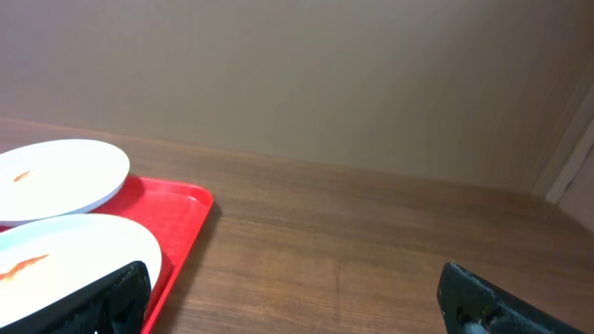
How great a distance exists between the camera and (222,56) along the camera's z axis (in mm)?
550

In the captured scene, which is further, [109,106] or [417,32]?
[109,106]

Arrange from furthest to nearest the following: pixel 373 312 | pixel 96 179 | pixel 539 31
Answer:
pixel 539 31 → pixel 96 179 → pixel 373 312

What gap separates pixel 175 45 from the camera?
0.55m

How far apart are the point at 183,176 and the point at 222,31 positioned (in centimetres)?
26.5

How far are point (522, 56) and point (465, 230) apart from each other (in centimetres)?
32.4

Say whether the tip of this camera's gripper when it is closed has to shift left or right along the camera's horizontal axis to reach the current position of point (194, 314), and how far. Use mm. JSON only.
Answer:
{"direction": "left", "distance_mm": 92}

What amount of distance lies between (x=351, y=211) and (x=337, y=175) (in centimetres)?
12.0

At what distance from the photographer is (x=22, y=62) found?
1.896ft

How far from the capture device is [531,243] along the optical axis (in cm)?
46.6

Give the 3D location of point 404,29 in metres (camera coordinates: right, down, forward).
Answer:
(0.188, -0.234, 0.513)

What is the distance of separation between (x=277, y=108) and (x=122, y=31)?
1.024 feet

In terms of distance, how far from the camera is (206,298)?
295 millimetres

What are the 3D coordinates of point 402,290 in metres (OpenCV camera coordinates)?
(0.122, 0.142, 0.340)

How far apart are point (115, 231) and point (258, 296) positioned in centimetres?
17.4

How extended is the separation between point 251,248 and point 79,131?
48.7 cm

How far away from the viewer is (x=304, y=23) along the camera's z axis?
0.52 metres

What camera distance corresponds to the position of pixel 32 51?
56.7 centimetres

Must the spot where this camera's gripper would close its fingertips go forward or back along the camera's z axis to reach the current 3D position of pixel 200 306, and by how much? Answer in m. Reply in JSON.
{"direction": "forward", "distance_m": 0.190}

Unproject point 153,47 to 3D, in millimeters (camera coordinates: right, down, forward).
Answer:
(-259, -218, 551)

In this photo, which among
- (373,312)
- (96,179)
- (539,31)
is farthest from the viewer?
(539,31)

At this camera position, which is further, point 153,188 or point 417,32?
point 417,32

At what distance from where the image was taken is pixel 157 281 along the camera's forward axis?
0.30 meters

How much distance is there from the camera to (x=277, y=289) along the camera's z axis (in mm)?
318

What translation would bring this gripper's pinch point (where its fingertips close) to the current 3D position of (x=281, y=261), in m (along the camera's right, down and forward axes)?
(-0.015, 0.078, 0.260)

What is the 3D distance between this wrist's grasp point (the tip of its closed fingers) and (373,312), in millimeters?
256
